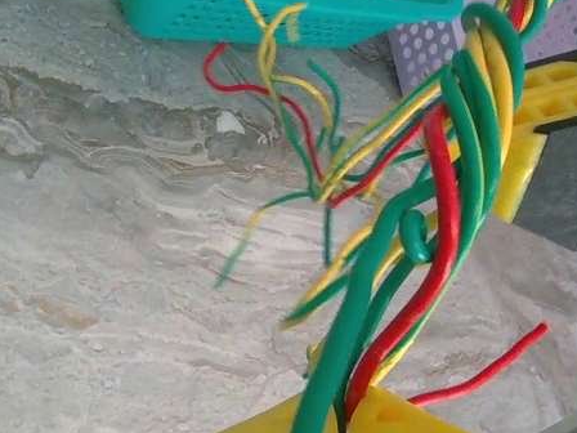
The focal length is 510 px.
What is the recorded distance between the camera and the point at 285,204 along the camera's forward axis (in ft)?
1.229

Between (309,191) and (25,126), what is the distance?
19.0cm

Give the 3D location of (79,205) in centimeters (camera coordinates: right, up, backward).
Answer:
(-12.1, 0.6, -30.4)

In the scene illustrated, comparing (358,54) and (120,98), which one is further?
(358,54)

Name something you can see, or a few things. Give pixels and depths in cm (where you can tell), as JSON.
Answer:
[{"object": "cables", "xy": [446, 169]}, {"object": "counter", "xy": [70, 241], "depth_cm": 29.6}]

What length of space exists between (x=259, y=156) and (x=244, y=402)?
0.171 m

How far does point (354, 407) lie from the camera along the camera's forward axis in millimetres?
80

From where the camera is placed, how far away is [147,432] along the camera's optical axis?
0.934ft

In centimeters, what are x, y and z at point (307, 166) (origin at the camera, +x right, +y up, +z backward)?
(1.5, 3.7, -38.4)

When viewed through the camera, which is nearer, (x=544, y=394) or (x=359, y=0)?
(x=359, y=0)

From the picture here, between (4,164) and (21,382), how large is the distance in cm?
11.8

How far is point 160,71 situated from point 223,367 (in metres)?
0.202

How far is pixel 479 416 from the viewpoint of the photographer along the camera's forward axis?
0.406 metres

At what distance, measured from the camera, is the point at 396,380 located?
37.6 centimetres

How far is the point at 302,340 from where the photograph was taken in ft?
1.141

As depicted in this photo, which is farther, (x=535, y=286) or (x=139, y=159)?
(x=535, y=286)

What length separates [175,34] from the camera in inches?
13.90

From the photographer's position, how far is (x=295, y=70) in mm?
416
